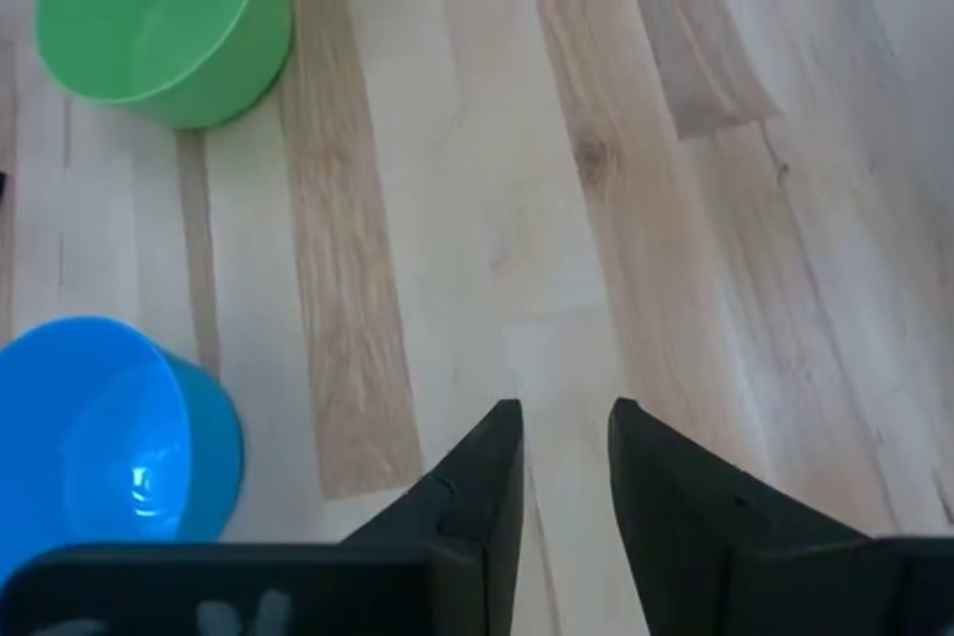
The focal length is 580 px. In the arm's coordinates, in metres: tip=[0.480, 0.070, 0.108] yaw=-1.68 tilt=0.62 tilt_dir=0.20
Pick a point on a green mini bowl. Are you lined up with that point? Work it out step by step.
Green mini bowl: pixel (202, 78)
Where the gripper would land if lowered straight down: (604, 438)
Offset right in the image ≈ -0.163 m
Offset up in the image ≈ 0.150 m
Image right, in the arm's axes = (cos(yaw), sin(yaw)) = (cos(-1.68), sin(-1.68)) = (-0.109, -0.994)
Image up, in the arm's axes = (-sin(yaw), cos(yaw)) = (0.994, -0.109)
Move = offset right * image right + offset up * image up = -0.163 * (-0.109, -0.994) + 0.150 * (0.994, -0.109) = (0.167, 0.146) m
Goal = tip + move = (0.480, 0.070) + (0.167, 0.146) = (0.647, 0.216) m
Distance to move = sqrt(0.167^2 + 0.146^2) = 0.222 m
Lined up (within 0.02 m)? 0.222 >= 0.02, so no
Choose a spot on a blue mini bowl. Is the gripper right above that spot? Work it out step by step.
Blue mini bowl: pixel (92, 447)
Where the gripper would land if lowered straight down: (604, 438)
Offset right in the image ≈ -0.233 m
Offset up in the image ≈ -0.005 m
Image right, in the arm's axes = (cos(yaw), sin(yaw)) = (cos(-1.68), sin(-1.68)) = (-0.109, -0.994)
Image up, in the arm's axes = (-sin(yaw), cos(yaw)) = (0.994, -0.109)
Move = offset right * image right + offset up * image up = -0.233 * (-0.109, -0.994) + (-0.005) * (0.994, -0.109) = (0.020, 0.232) m
Goal = tip + move = (0.480, 0.070) + (0.020, 0.232) = (0.500, 0.302) m
Distance to move = sqrt(0.020^2 + 0.232^2) = 0.233 m
Lined up (within 0.02 m)? 0.233 >= 0.02, so no
